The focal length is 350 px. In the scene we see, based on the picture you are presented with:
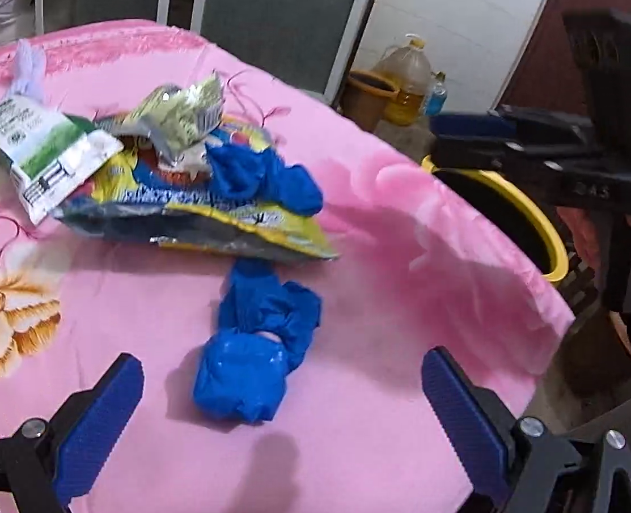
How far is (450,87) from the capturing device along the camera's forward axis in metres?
1.879

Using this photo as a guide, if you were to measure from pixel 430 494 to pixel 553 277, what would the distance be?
1.193 feet

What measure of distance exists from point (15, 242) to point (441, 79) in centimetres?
209.6

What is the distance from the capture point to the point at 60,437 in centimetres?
5.5

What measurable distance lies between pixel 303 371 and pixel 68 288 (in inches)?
5.26

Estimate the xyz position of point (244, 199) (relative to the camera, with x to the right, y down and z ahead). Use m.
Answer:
(-0.048, -0.039, 0.231)

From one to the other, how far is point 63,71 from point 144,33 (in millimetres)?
205

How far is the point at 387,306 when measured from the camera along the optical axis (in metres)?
0.208

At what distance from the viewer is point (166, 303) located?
0.171 meters

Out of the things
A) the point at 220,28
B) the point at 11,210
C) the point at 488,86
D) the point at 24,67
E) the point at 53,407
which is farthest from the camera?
the point at 488,86

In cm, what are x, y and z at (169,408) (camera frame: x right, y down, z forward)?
(-6.3, 6.8, 13.4)

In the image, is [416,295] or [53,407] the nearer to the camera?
[53,407]

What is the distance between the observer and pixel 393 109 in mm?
1748

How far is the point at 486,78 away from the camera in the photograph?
5.962 feet

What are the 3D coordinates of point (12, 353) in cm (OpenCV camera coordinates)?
(-14.6, 4.9, 11.7)

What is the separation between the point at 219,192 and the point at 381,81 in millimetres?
1561

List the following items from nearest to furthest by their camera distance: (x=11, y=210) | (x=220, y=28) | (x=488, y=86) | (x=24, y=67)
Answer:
1. (x=11, y=210)
2. (x=24, y=67)
3. (x=220, y=28)
4. (x=488, y=86)

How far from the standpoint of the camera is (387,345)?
189 mm

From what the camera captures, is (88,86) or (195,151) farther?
(88,86)

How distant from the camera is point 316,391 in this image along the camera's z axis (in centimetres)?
16.0

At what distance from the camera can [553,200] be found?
13.8 centimetres

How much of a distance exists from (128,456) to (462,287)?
23.0 centimetres

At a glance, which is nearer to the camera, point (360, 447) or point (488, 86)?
point (360, 447)
